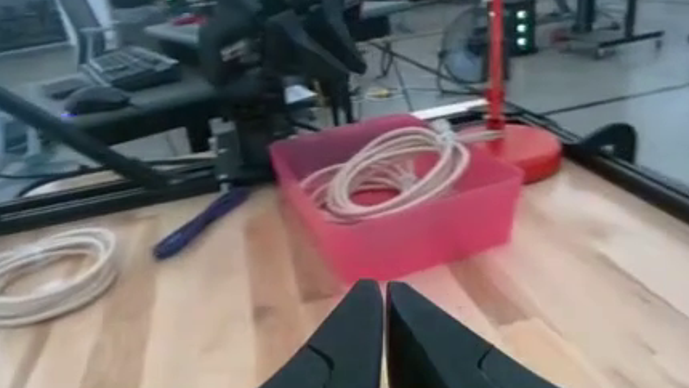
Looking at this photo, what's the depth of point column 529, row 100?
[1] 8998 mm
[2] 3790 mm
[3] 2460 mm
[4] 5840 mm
[2] 3790 mm
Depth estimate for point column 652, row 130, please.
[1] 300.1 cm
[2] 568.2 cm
[1] 300.1 cm
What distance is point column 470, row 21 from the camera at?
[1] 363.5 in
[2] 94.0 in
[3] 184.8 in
[3] 184.8 in
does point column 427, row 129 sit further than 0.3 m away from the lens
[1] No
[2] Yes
[2] Yes
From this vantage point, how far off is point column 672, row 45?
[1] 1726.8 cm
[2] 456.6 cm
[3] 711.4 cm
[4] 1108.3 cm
[2] 456.6 cm
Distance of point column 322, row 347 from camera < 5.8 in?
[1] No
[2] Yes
[2] Yes
